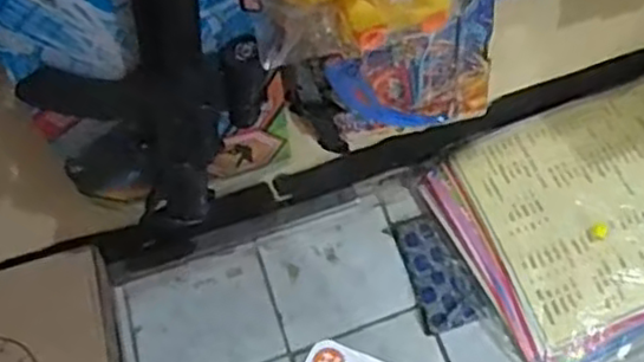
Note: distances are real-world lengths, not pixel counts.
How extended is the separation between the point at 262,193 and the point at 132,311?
0.796ft

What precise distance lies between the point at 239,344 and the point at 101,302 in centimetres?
19.5

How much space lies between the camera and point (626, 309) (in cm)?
102.3

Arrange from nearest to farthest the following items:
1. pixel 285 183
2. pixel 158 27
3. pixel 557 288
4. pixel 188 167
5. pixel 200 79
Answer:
pixel 158 27
pixel 200 79
pixel 188 167
pixel 557 288
pixel 285 183

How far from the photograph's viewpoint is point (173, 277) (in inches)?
46.22

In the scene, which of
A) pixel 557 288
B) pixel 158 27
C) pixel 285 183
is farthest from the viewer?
pixel 285 183

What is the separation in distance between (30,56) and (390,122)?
43.8 cm

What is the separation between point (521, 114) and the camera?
119.9 cm

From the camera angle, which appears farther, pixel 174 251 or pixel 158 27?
pixel 174 251

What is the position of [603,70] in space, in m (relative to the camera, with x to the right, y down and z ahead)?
(0.452, -0.176, 1.184)

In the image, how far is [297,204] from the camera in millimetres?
1198

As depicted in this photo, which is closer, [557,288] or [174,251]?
[557,288]

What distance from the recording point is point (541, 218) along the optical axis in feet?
3.655

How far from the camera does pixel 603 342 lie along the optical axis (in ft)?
3.318

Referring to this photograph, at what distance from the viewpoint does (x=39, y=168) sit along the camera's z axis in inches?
37.66

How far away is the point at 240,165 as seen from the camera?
3.210 feet

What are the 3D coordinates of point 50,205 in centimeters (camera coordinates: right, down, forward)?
(-34.0, 2.8, 102.5)

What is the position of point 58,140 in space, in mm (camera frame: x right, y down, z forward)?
(-276, -45, 851)

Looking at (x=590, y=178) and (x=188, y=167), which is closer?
(x=188, y=167)

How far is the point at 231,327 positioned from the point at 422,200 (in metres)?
0.335

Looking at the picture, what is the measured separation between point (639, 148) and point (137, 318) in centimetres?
78.1

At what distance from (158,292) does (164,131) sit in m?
0.420

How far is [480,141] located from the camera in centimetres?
119.5
